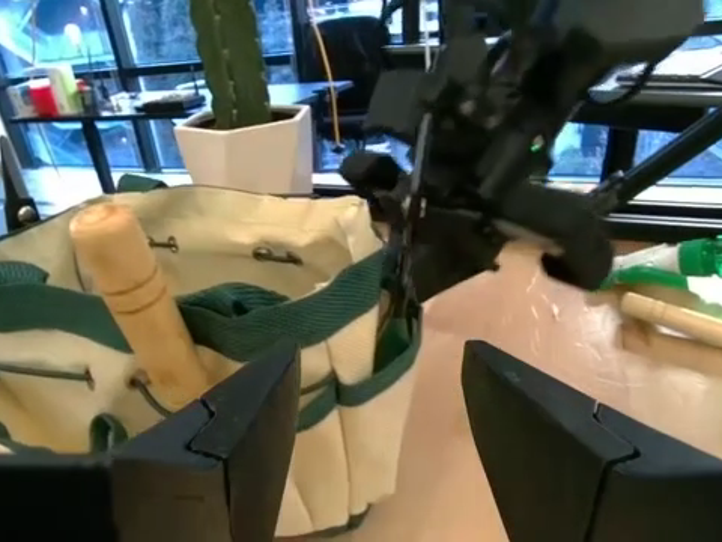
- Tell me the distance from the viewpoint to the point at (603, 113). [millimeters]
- 886 millimeters
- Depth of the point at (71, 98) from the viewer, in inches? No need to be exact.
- 87 inches
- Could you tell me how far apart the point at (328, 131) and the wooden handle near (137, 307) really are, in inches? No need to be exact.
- 96 inches
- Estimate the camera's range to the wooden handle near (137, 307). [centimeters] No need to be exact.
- 13 centimeters
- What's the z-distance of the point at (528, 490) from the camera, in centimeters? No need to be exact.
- 8 centimeters
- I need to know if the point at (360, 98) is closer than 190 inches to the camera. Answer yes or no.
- yes
